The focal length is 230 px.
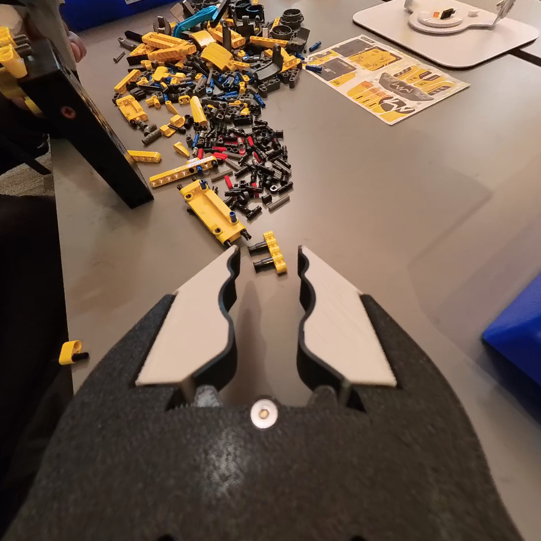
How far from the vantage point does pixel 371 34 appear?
0.35 metres

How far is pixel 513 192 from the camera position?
200mm

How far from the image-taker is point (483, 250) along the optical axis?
17.7 centimetres

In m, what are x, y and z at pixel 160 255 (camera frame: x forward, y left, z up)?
(0.195, 0.095, 0.013)

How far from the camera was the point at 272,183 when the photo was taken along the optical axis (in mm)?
224

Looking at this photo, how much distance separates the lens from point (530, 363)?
111 mm

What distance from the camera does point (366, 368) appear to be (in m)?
0.07

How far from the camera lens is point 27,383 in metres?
0.22

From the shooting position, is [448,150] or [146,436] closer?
[146,436]

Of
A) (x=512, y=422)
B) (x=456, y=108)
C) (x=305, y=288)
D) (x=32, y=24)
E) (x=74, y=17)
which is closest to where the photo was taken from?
(x=305, y=288)

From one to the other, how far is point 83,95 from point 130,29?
0.44m

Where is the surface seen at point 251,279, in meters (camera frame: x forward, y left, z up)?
(0.180, 0.015, -0.007)

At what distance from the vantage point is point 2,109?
0.879 feet

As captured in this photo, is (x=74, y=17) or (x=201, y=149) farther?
(x=74, y=17)

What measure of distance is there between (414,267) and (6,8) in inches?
16.51

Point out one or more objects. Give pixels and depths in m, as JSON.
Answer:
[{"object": "yellow panel", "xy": [212, 210], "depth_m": 0.199}, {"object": "white plate", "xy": [445, 32], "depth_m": 0.322}, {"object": "sticker sheet", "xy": [386, 79], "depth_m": 0.293}]

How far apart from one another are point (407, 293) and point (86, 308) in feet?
0.80

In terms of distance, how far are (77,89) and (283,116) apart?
201 millimetres
